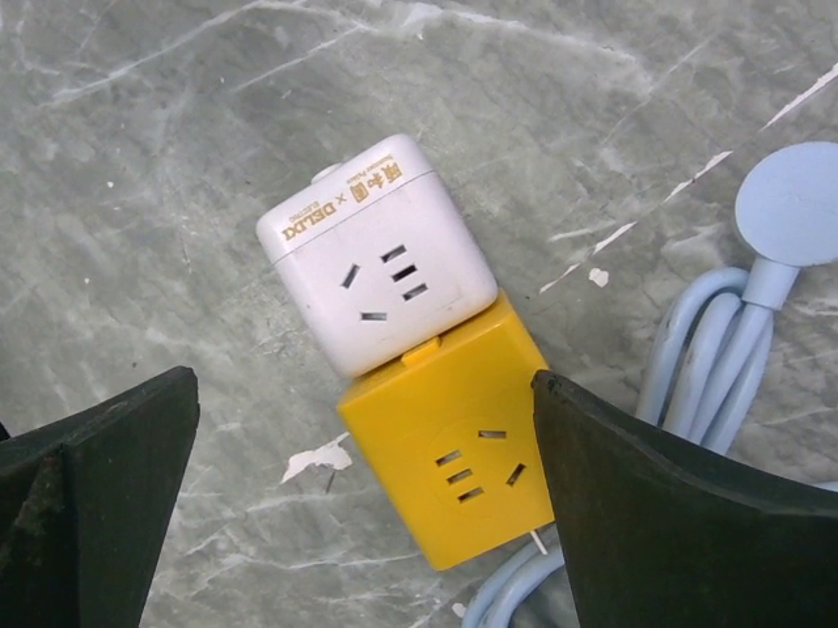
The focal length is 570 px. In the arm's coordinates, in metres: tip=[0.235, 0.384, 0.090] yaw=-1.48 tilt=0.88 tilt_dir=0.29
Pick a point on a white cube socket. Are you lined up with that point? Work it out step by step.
White cube socket: at (368, 242)
Going straight down, the gripper lands at: (377, 375)
Offset right in the image ≈ -0.003 m
Offset up in the image ≈ 0.037 m
Image right, in the arm's axes = (cos(yaw), sin(yaw)) = (cos(-1.48), sin(-1.48)) = (0.091, -0.996)
Image up, in the arm's axes = (-sin(yaw), cos(yaw)) = (0.996, 0.091)
Move = offset right × image right + offset up × image up = -0.003 × (0.091, -0.996) + 0.037 × (0.996, 0.091) = (0.037, 0.006) m
Target = tip + move = (0.235, 0.384) + (0.037, 0.006) = (0.272, 0.390) m
Length of the move = √(0.037² + 0.006²) = 0.037 m
Lined up (within 0.02 m)? 0.037 ≥ 0.02, so no
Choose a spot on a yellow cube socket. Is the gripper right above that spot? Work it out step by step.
Yellow cube socket: at (437, 408)
Going straight down, the gripper lands at: (377, 375)
Offset right in the image ≈ 0.018 m
Offset up in the image ≈ -0.010 m
Image right, in the arm's axes = (cos(yaw), sin(yaw)) = (cos(-1.48), sin(-1.48)) = (0.091, -0.996)
Image up, in the arm's axes = (-sin(yaw), cos(yaw)) = (0.996, 0.091)
Move = offset right × image right + offset up × image up = 0.018 × (0.091, -0.996) + (-0.010) × (0.996, 0.091) = (-0.008, -0.019) m
Target = tip + move = (0.235, 0.384) + (-0.008, -0.019) = (0.227, 0.365) m
Length of the move = √((-0.008)² + (-0.019)²) = 0.021 m
Lined up (within 0.02 m)? 0.021 ≥ 0.02, so no
